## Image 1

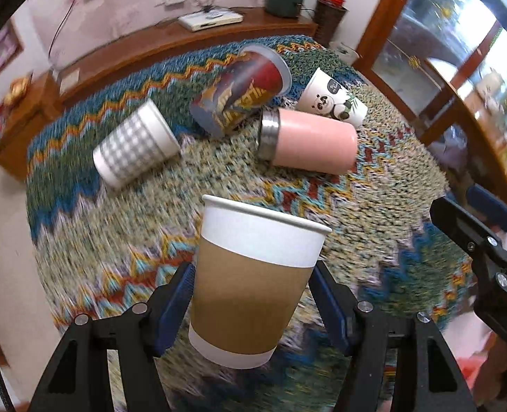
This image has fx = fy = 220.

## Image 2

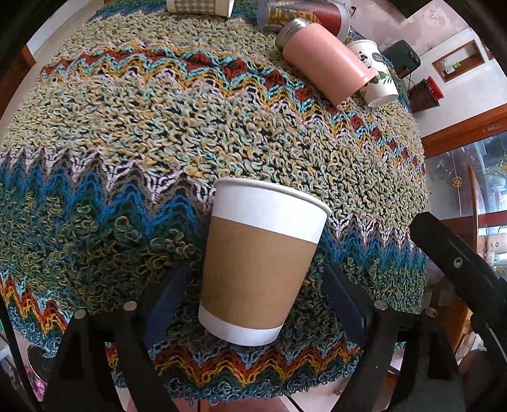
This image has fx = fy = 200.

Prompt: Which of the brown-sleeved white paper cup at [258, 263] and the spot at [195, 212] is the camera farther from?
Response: the spot at [195, 212]

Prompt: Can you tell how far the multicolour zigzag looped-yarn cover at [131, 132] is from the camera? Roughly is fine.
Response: approximately 13 cm

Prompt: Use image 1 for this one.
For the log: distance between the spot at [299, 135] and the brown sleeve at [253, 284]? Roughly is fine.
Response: approximately 16 cm

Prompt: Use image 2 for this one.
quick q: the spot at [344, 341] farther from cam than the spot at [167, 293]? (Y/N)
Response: Y

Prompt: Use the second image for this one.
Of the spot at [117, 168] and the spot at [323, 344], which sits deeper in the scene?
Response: the spot at [323, 344]

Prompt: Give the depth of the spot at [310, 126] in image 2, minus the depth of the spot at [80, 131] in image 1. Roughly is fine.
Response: -6 cm

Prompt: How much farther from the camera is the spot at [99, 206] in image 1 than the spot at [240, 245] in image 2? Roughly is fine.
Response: 12 cm

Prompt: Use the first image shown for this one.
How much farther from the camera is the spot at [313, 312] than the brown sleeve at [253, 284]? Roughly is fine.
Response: approximately 12 cm

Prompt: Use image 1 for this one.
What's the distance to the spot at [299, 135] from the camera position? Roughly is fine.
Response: approximately 20 cm

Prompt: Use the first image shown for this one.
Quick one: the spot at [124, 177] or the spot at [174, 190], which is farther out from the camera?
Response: the spot at [174, 190]

